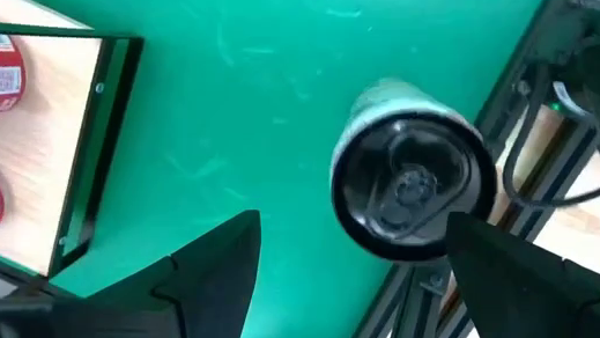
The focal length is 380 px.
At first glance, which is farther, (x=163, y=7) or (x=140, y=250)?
(x=140, y=250)

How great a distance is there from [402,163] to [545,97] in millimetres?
172

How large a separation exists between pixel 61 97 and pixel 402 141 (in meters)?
0.245

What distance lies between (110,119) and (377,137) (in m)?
0.241

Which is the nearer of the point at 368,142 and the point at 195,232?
the point at 368,142

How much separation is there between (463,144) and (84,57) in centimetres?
24.3

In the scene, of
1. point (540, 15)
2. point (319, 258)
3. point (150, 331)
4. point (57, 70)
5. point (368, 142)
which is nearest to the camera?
point (150, 331)

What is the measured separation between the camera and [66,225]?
0.297 meters

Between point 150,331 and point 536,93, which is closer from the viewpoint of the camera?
point 150,331

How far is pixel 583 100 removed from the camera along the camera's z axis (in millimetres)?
181

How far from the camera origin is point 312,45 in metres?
0.252

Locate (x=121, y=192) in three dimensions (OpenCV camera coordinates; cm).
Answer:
(-14.6, 1.9, 31.6)

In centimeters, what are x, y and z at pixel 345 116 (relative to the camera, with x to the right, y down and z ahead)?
(3.2, -3.7, 26.2)

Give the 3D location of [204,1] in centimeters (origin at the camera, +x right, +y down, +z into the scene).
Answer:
(-6.5, -11.4, 25.7)

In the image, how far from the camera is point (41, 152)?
0.273 meters

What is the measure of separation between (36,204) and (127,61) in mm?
127

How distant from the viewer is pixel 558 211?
0.821 feet

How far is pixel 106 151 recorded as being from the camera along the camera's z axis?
0.299 m

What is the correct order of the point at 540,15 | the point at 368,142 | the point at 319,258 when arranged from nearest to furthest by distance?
the point at 368,142
the point at 540,15
the point at 319,258

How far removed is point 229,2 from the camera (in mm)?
254

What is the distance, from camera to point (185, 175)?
29.9 centimetres

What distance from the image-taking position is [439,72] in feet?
0.791

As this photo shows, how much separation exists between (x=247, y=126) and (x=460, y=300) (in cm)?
20.0
